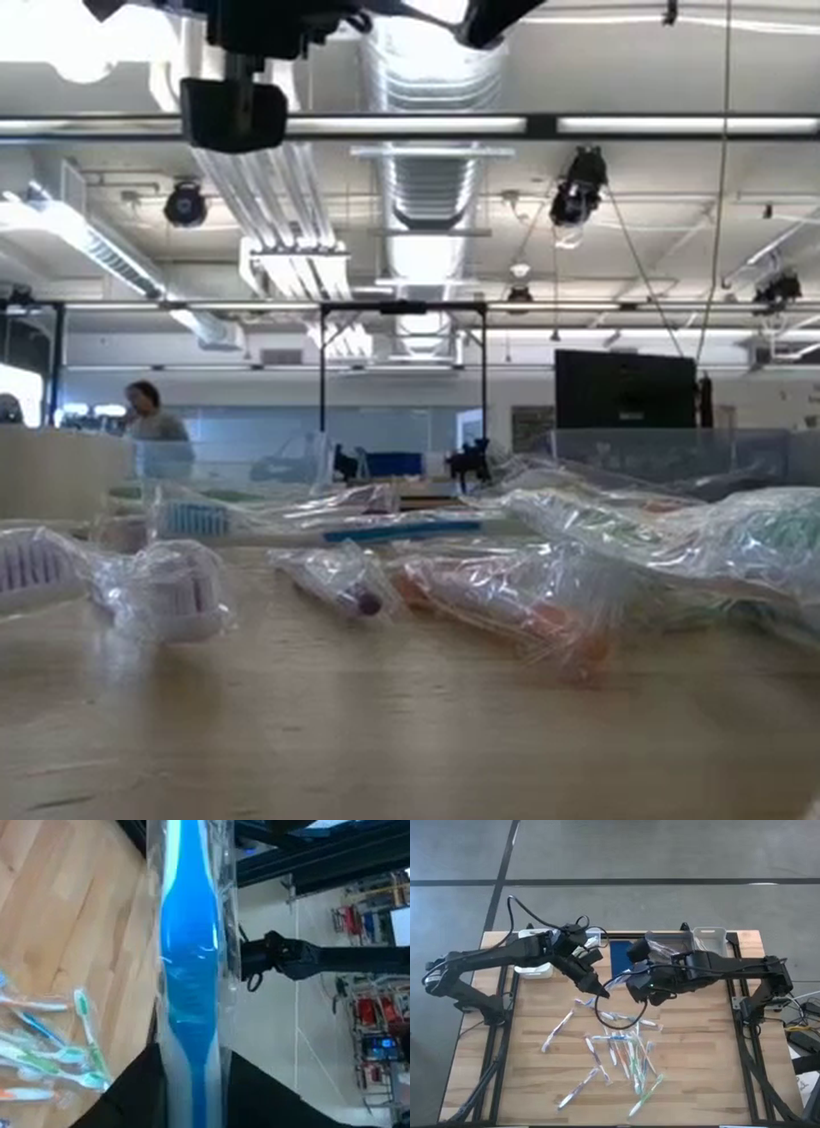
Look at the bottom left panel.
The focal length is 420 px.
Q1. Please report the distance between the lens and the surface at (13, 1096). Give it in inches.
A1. 14.3in.

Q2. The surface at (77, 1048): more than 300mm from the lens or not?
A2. yep

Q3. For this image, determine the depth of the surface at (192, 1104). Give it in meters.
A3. The surface at (192, 1104) sits about 0.081m away.

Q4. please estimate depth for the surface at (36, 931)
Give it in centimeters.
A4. Somewhere near 43.1cm.

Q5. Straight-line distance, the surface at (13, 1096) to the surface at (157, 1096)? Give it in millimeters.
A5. 346mm

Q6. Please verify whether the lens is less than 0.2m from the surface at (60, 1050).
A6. nope

